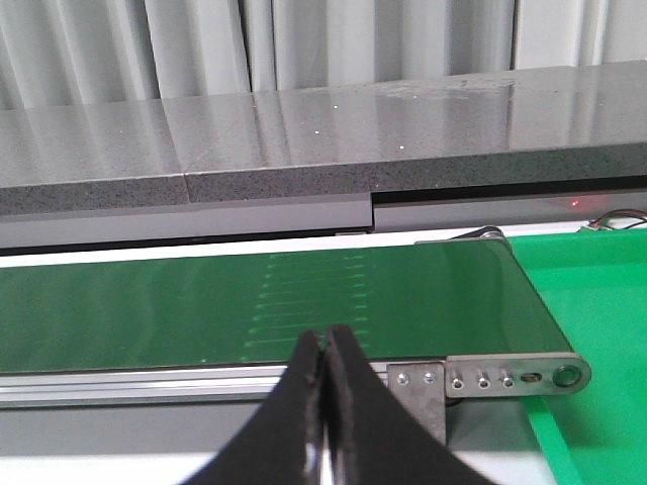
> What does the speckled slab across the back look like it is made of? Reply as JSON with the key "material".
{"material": "grey stone"}
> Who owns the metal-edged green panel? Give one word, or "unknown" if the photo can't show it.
Unknown
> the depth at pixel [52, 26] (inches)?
It's about 43.0 in away.
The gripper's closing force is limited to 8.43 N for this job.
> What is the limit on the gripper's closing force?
8.43 N
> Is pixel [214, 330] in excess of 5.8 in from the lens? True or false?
true
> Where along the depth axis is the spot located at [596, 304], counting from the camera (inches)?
Its depth is about 17.0 in.
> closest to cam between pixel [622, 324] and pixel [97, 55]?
Pixel [622, 324] is closer to the camera.
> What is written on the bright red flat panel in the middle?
The panel is dark green, with no writing.
